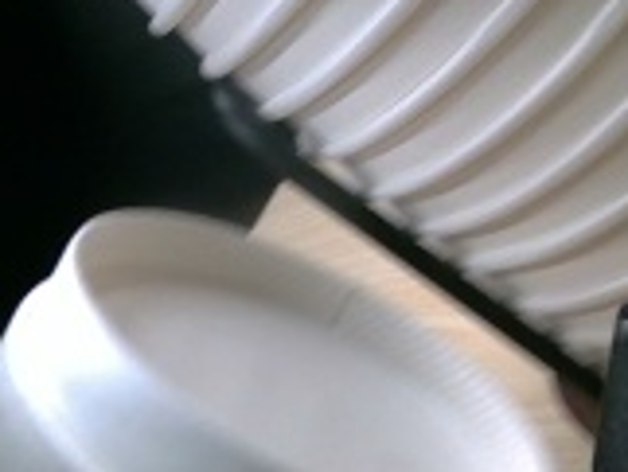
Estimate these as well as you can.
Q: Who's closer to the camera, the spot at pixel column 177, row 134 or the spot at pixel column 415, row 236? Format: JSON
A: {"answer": "spot at pixel column 415, row 236"}
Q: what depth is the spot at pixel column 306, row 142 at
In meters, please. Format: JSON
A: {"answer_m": 0.167}
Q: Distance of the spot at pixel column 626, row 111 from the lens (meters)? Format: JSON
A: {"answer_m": 0.145}
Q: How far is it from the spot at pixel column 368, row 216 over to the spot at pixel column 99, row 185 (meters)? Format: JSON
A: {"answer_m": 1.178}
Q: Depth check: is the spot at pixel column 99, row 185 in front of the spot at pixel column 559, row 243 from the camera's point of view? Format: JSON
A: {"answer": false}
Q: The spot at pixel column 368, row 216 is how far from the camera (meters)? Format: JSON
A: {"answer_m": 0.173}
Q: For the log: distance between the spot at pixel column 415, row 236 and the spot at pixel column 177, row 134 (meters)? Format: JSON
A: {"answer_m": 1.224}
